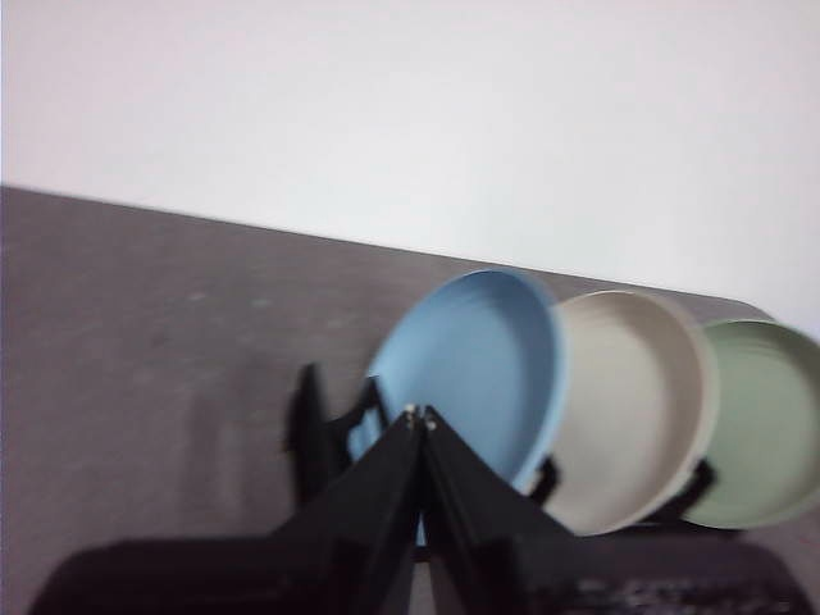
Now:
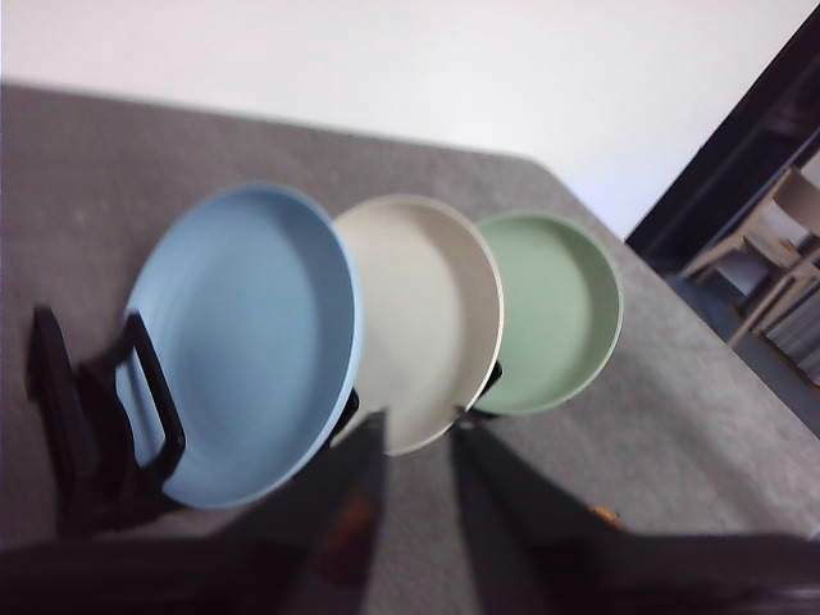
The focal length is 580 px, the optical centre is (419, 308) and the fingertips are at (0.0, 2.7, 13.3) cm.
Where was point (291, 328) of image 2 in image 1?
[500, 391]
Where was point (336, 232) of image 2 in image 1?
[550, 311]
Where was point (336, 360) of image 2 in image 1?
[533, 422]
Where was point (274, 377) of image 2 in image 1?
[480, 434]
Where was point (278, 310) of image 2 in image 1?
[491, 377]
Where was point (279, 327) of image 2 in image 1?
[491, 391]
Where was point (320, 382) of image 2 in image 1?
[519, 443]
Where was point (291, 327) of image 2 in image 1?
[500, 390]
